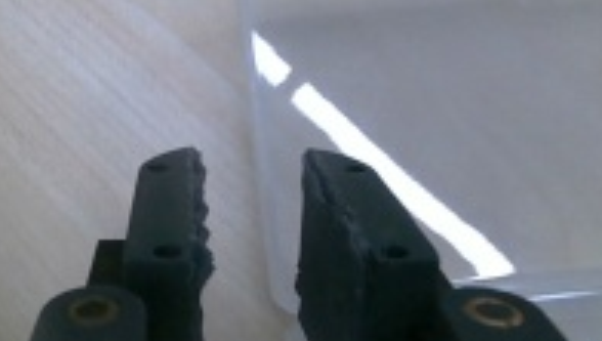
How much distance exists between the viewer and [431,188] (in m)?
0.145

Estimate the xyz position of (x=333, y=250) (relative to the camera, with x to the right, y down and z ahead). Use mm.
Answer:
(4, 10, 86)

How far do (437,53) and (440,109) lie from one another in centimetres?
1.4

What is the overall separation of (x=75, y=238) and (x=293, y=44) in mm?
65

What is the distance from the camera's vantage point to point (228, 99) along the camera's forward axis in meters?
0.147

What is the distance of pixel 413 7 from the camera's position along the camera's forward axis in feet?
0.523

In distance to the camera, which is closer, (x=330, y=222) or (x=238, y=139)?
(x=330, y=222)

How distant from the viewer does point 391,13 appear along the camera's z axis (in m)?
0.158

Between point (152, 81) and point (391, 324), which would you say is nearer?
point (391, 324)

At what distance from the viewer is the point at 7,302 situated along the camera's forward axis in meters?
0.127

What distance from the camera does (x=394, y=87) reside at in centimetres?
15.2

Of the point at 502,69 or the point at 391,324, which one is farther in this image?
the point at 502,69

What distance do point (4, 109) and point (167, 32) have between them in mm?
41

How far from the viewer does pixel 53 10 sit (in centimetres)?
14.9

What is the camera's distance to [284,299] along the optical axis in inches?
5.28

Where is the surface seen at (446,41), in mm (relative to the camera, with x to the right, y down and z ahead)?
(32, -29, 157)

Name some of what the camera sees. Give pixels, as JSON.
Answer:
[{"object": "clear plastic case", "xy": [588, 105]}]
